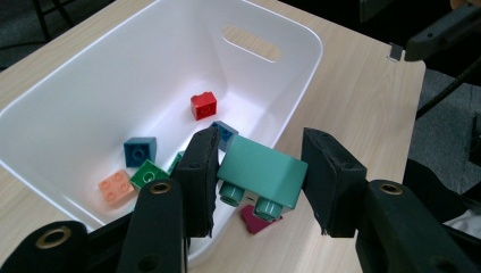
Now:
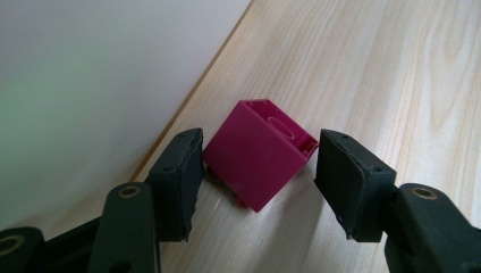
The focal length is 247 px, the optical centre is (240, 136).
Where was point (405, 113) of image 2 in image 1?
hidden
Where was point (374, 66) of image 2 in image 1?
hidden
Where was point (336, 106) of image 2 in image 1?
hidden
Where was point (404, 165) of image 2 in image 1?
hidden
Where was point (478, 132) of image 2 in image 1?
hidden
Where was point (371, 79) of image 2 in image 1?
hidden
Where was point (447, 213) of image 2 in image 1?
on the gripper
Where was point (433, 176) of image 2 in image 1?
hidden
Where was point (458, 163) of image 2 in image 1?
hidden
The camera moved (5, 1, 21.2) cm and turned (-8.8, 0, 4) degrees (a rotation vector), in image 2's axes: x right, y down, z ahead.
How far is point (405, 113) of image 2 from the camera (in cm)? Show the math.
Match in image 1: hidden, so can't triangulate
Estimated depth ≈ 12.6 cm
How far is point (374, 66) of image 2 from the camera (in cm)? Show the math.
Match in image 1: hidden, so can't triangulate
Estimated depth ≈ 13.6 cm
